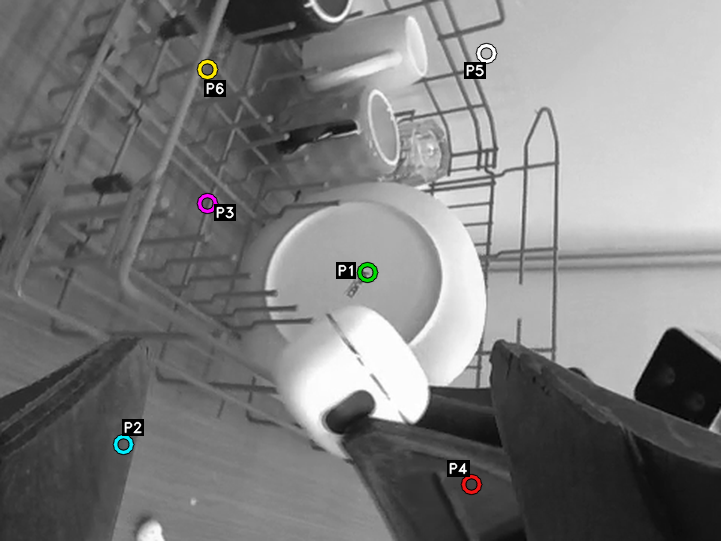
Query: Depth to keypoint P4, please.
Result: Roughly 0.207 m.
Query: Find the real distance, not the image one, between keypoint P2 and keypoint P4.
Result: Roughly 0.126 m.
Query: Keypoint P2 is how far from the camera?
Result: Roughly 0.128 m.
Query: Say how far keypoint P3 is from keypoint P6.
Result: Roughly 0.113 m.
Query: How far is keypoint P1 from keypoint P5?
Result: Roughly 0.387 m.
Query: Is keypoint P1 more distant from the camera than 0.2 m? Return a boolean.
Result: True
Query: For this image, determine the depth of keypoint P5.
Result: Roughly 0.694 m.
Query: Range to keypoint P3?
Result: Roughly 0.457 m.
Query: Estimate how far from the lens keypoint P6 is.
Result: Roughly 0.474 m.
